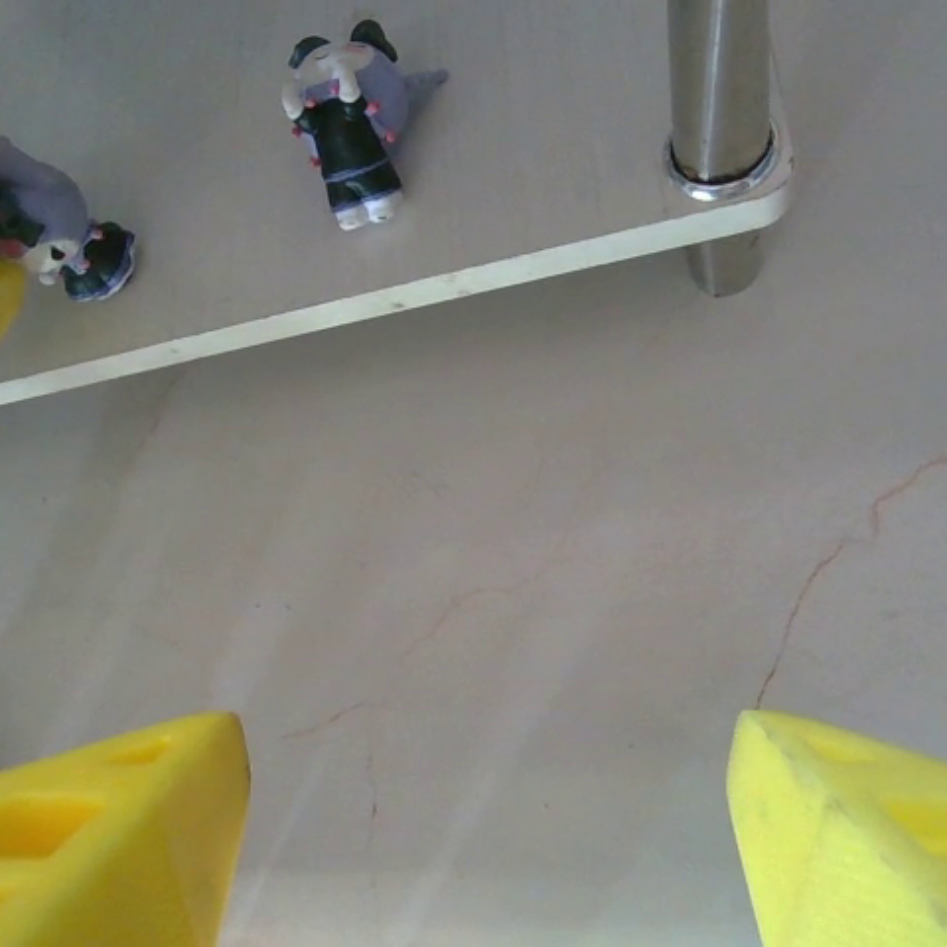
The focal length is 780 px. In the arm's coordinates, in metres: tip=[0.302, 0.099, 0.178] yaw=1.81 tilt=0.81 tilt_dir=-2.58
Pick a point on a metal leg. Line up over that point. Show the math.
Metal leg: at (721, 38)
Going straight down, the gripper lands at: (648, 724)
Gap right in the image ~ 0.038 m
Gap up in the image ~ 0.147 m
Image right, in the arm's axes = (cos(yaw), sin(yaw)) = (cos(1.81), sin(1.81)) = (-0.237, 0.972)
Image up, in the arm's axes = (-sin(yaw), cos(yaw)) = (-0.972, -0.237)
Move = gap right * image right + gap up * image up = 0.038 * (-0.237, 0.972) + 0.147 * (-0.972, -0.237) = (-0.152, 0.002) m
New position = tip + move = (0.302, 0.099) + (-0.152, 0.002) = (0.150, 0.101) m
Length of the move = sqrt((-0.152)**2 + 0.002**2) = 0.152 m
Lined up before the move (within 0.02 m)? 0.152 >= 0.02, so no
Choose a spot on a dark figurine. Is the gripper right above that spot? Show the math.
Dark figurine: at (22, 216)
Going straight down, the gripper lands at: (648, 724)
Gap right in the image ~ -0.166 m
Gap up in the image ~ 0.147 m
Image right, in the arm's axes = (cos(yaw), sin(yaw)) = (cos(1.81), sin(1.81)) = (-0.237, 0.972)
Image up, in the arm's axes = (-sin(yaw), cos(yaw)) = (-0.972, -0.237)
Move = gap right * image right + gap up * image up = -0.166 * (-0.237, 0.972) + 0.147 * (-0.972, -0.237) = (-0.104, -0.196) m
New position = tip + move = (0.302, 0.099) + (-0.104, -0.196) = (0.198, -0.097) m
Length of the move = sqrt((-0.104)**2 + (-0.196)**2) = 0.222 m
Lined up (within 0.02 m)? 0.222 >= 0.02, so no
